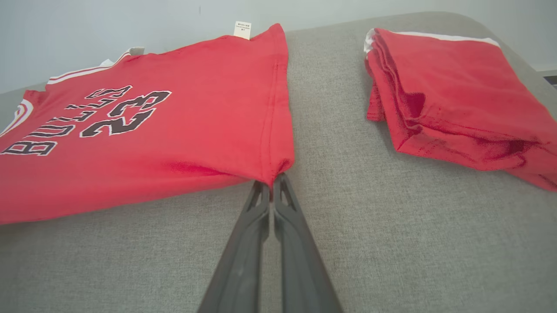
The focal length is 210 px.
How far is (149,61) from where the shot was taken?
332 millimetres

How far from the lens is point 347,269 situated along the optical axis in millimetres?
153

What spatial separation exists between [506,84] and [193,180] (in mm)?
291

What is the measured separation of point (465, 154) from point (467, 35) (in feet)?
0.894

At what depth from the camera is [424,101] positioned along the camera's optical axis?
0.483ft

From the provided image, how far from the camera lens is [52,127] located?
24.5 centimetres

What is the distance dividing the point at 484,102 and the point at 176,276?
280mm

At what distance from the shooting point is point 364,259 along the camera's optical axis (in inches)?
6.07

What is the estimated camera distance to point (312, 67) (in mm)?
266

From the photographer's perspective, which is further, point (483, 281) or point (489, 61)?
point (489, 61)

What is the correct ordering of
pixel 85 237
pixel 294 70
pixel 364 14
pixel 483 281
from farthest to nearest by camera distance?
pixel 364 14 → pixel 294 70 → pixel 85 237 → pixel 483 281

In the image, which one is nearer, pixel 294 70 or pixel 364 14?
pixel 294 70

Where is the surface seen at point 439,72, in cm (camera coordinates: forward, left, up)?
(17.8, -14.0, 8.6)

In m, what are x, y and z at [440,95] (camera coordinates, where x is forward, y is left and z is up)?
(0.153, -0.120, 0.056)

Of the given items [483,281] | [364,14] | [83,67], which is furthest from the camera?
[83,67]

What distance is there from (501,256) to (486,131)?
0.091 metres

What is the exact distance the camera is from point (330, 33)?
0.316 meters

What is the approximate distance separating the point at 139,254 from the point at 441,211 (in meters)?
0.250

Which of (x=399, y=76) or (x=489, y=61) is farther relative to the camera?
(x=489, y=61)

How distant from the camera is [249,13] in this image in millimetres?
451

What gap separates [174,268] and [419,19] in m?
0.475

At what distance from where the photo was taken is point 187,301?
0.156m

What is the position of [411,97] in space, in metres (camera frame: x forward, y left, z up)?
(0.158, -0.101, 0.056)
